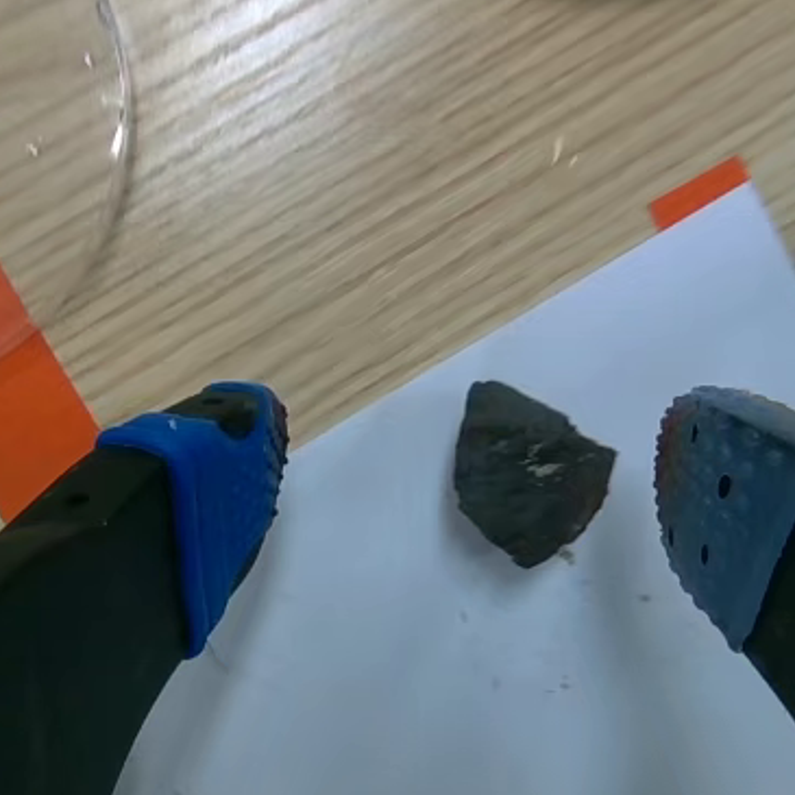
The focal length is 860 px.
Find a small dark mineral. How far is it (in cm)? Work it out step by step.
Position in the image: (532, 469)
Edges: (460, 431), (588, 524)
Apparent size = √((588 − 460)² + (524 − 431)²) = 158 px
True size ≈ 2.5 cm
Distance = focal length × true size / apparent size = 860 × 2.5 / 158 = 13.6 cm
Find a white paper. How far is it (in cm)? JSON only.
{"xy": [543, 791], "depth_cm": 14.4}
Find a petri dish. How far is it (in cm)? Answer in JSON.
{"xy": [66, 201], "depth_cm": 13.5}
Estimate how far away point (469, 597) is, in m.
0.143
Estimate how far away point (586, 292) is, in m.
0.145
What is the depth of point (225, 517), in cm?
11.4
